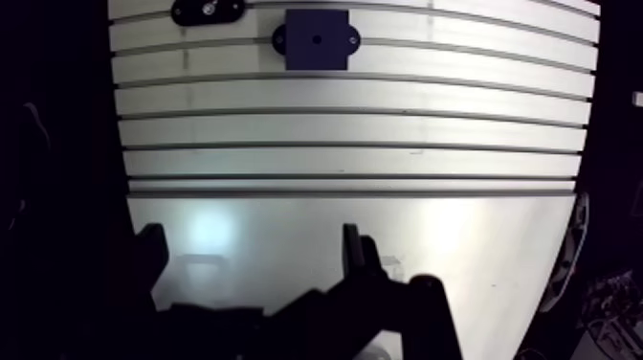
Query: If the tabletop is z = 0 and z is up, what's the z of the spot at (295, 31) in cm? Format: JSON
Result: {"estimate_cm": 7.3}
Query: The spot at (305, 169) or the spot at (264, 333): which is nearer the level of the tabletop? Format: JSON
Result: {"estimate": "spot at (305, 169)"}
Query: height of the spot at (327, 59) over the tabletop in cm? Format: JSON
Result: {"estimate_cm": 7.2}
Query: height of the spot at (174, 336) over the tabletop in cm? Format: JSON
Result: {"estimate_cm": 44.6}
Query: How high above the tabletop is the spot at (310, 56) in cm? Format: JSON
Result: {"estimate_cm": 7.3}
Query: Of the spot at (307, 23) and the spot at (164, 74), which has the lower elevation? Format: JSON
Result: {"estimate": "spot at (164, 74)"}
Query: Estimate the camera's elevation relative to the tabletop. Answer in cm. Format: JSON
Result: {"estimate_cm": 51.4}
